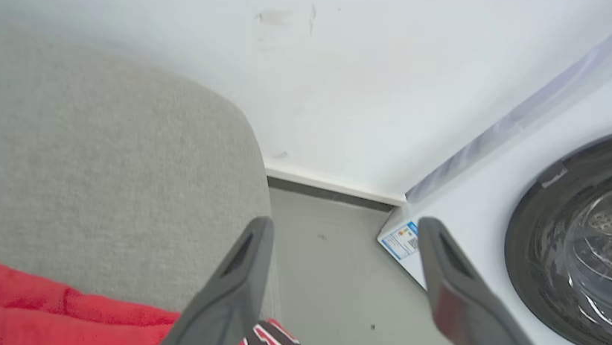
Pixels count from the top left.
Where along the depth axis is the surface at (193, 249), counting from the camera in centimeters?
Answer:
Approx. 27.6 centimetres.
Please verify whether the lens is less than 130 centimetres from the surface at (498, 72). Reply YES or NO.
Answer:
YES.
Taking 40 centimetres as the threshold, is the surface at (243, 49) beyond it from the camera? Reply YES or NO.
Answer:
YES.
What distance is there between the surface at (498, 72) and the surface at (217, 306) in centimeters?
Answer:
Approx. 66.6 centimetres.
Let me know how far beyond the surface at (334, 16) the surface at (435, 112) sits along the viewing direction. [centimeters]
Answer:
Approx. 14.8 centimetres.
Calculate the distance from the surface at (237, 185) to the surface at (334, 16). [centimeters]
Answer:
Approx. 31.4 centimetres.
